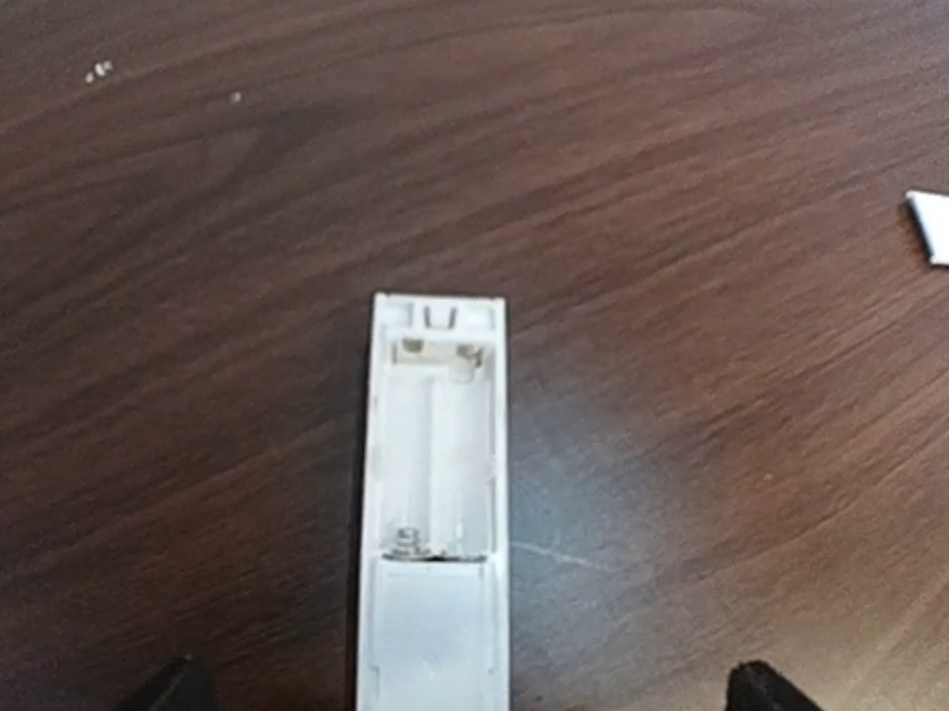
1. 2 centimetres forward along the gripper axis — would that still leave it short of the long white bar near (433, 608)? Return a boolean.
true
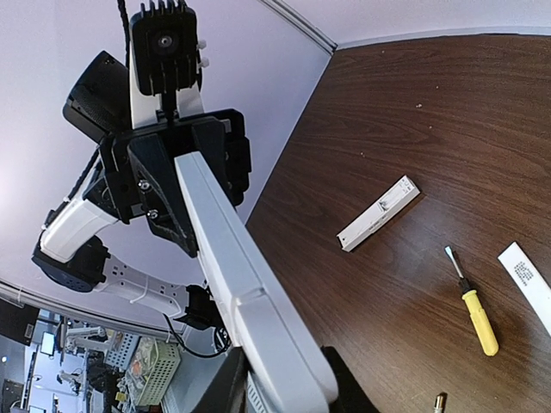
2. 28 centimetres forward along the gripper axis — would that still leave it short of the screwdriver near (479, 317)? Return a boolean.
false
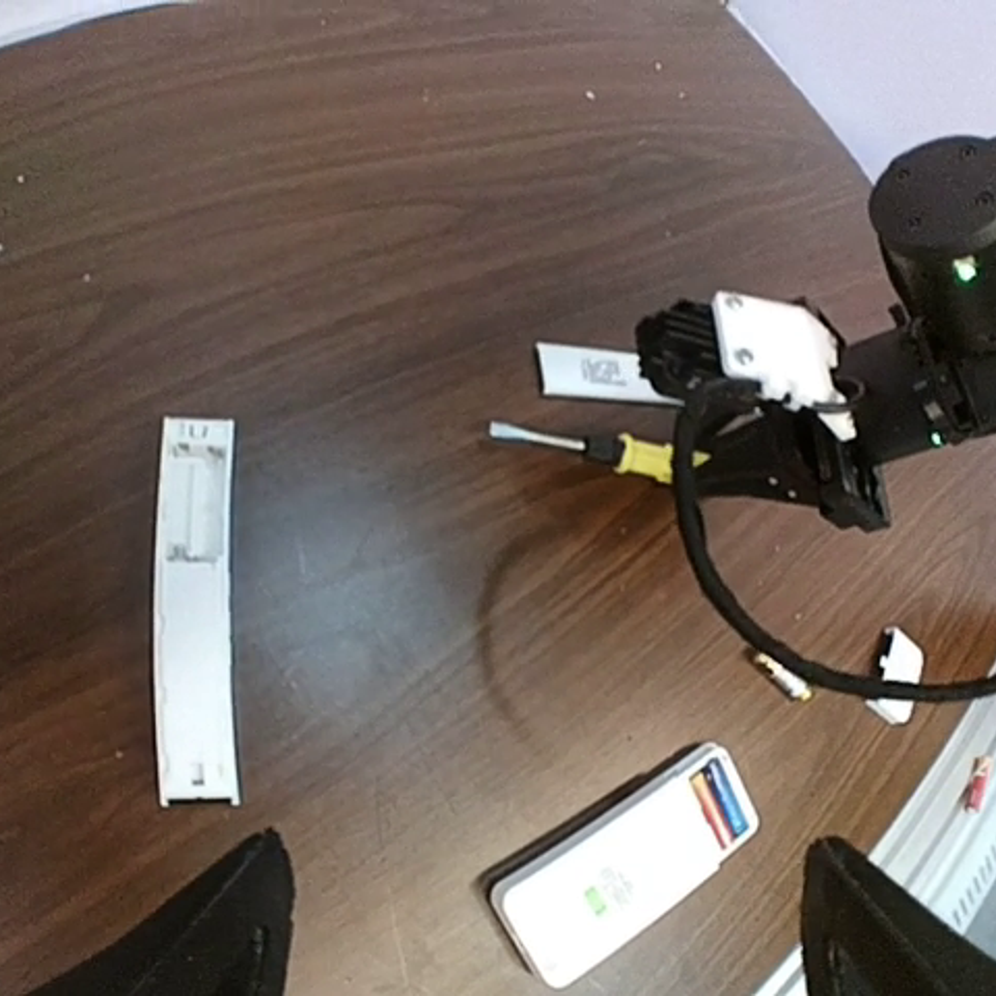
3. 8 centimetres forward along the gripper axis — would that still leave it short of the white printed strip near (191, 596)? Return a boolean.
true
